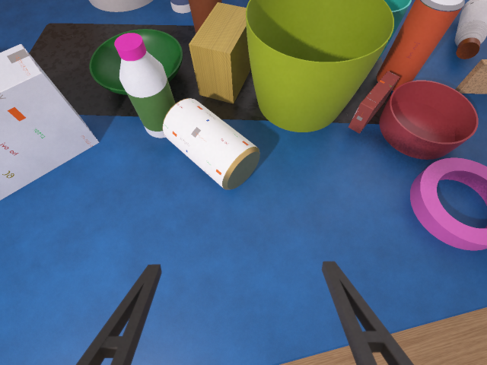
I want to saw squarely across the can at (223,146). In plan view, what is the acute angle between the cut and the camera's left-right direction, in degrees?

about 44 deg

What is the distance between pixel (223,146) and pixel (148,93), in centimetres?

about 11.3 centimetres

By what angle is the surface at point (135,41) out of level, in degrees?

about 0 deg

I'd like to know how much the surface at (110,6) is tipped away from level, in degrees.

about 81 deg

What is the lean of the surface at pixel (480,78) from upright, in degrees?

about 0 deg

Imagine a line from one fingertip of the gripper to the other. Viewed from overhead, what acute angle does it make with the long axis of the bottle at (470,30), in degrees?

about 62 deg

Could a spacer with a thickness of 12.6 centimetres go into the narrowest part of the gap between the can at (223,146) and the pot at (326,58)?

no

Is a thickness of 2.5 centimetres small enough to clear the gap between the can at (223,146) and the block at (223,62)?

yes

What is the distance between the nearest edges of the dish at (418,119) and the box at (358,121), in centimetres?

about 0.4 centimetres

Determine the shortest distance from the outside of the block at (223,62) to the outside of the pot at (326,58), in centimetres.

about 1.5 centimetres

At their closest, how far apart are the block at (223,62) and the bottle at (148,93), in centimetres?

about 5.1 centimetres

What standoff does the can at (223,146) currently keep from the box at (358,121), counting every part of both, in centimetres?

about 15.0 centimetres

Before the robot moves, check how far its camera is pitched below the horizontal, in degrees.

about 63 deg

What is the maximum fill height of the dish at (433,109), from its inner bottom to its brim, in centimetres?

about 3.7 centimetres

